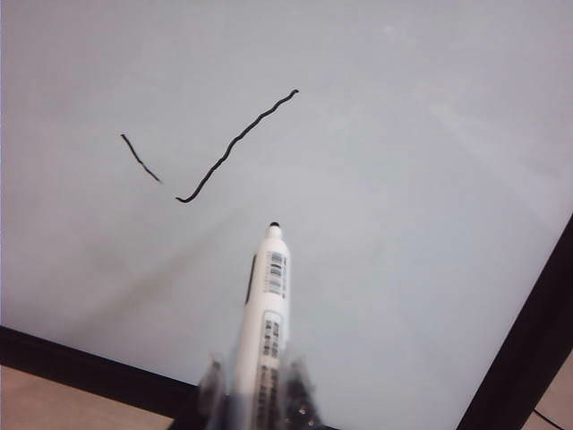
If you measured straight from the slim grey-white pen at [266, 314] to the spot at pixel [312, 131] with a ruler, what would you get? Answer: Approximately 17.4 centimeters
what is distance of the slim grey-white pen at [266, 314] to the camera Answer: Approximately 11.4 centimeters
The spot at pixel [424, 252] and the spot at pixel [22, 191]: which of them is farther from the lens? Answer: The spot at pixel [22, 191]
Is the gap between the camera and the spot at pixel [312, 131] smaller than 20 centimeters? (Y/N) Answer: N
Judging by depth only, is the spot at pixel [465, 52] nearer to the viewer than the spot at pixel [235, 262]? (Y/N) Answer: Y
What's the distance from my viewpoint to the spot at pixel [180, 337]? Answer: Approximately 35.0 centimeters
